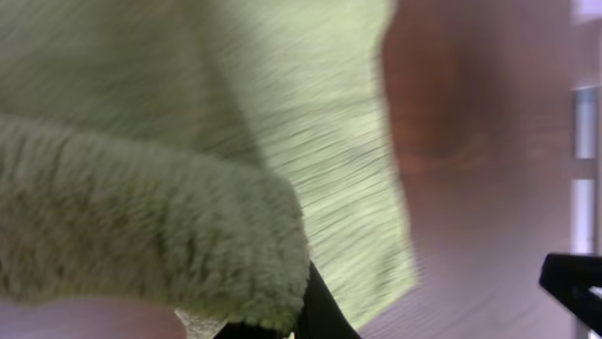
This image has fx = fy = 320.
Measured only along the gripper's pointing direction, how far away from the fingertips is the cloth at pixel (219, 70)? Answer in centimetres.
Roughly 10 cm.

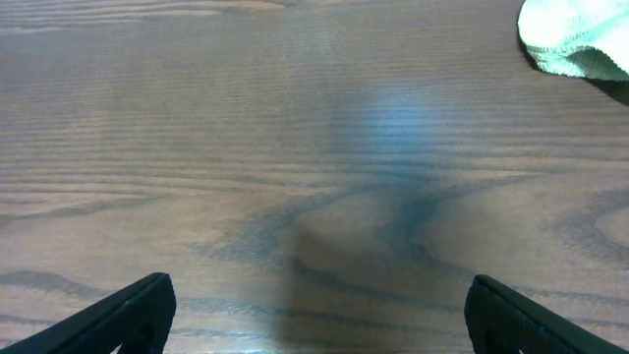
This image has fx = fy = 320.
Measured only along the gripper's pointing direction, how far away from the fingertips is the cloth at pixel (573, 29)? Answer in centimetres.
Roughly 19 cm.

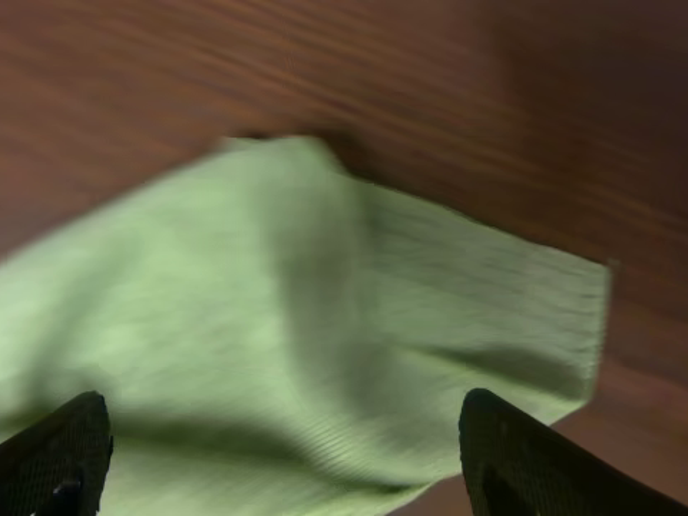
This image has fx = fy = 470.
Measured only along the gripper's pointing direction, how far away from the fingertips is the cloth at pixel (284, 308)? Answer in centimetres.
Roughly 10 cm.

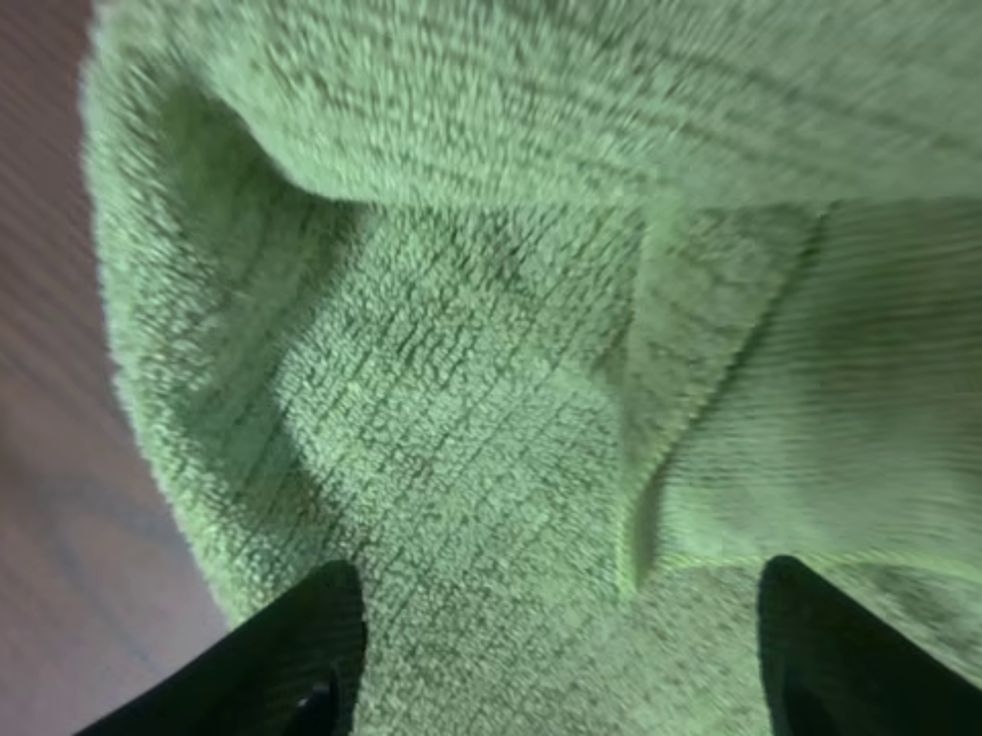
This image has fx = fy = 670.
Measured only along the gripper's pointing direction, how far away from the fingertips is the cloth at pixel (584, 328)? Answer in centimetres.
Roughly 4 cm.

